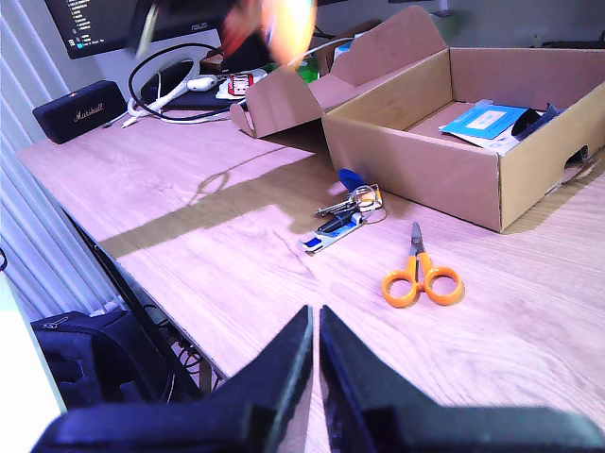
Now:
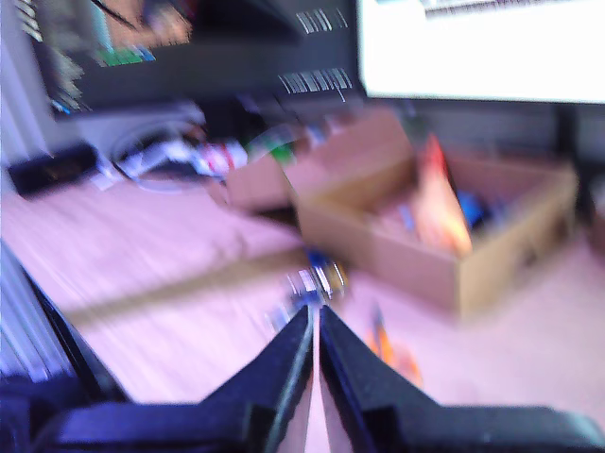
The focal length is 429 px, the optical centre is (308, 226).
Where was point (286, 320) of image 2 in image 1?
[319, 239]
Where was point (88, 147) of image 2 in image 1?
[108, 83]
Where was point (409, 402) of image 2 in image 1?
on the gripper
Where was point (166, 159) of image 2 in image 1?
[185, 87]
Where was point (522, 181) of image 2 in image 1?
[572, 69]
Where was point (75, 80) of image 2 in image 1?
[81, 9]
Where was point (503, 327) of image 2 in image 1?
[550, 230]
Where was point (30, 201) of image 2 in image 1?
[59, 143]
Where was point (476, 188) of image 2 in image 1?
[520, 82]
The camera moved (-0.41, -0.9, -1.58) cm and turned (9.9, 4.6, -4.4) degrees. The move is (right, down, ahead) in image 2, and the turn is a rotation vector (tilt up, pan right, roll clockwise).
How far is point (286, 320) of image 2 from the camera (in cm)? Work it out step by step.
Same point in image 1: (319, 239)
Lens distortion: small
Corrected for the turn = (319, 239) rotated by (-9.9, -4.6, 4.4) degrees = (280, 314)
Disparity in x = 280 − 286 = -6 px, too small to triangulate
Estimated depth ≈ 38.5 cm
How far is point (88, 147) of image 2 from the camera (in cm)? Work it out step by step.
Same point in image 1: (108, 83)
Lens distortion: small
Corrected for the turn = (108, 83) rotated by (-9.9, -4.6, 4.4) degrees = (83, 142)
Disparity in x = 83 − 88 = -5 px, too small to triangulate
Estimated depth ≈ 94.0 cm
